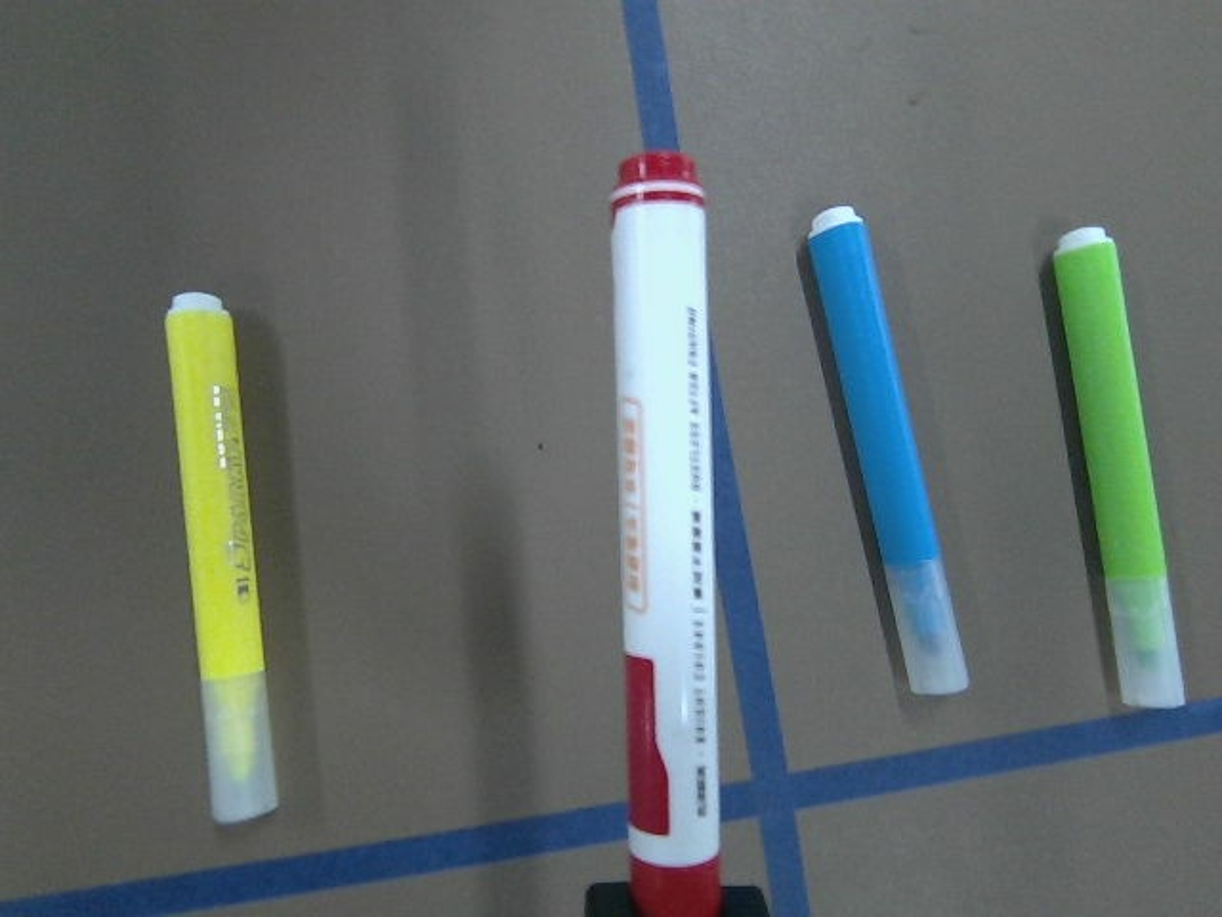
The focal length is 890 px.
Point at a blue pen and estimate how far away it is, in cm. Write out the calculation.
Pixel: (837, 243)
Opposite edges: (831, 210), (941, 692)
Size in the image = √((941 − 831)² + (692 − 210)²) = 494 px
Physical size ≈ 14.9 cm
Distance = focal length × physical size ÷ size in the image = 890 × 14.9 ÷ 494 = 26.8 cm
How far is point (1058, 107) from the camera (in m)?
0.294
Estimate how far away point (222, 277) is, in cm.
26.4
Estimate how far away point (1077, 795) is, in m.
0.270
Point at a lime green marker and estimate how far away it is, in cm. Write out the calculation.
Pixel: (1083, 258)
Opposite edges: (1080, 230), (1155, 705)
Size in the image = √((1155 − 1080)² + (705 − 230)²) = 481 px
Physical size ≈ 14.7 cm
Distance = focal length × physical size ÷ size in the image = 890 × 14.7 ÷ 481 = 27.2 cm
